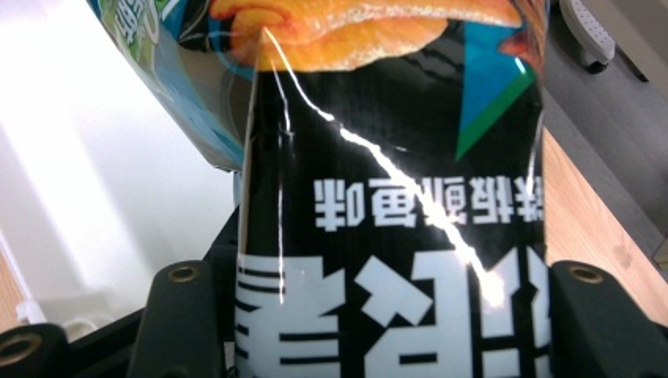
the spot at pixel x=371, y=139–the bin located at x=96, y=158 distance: 25.2cm
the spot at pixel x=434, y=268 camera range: 5.9cm
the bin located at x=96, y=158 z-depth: 24.1cm
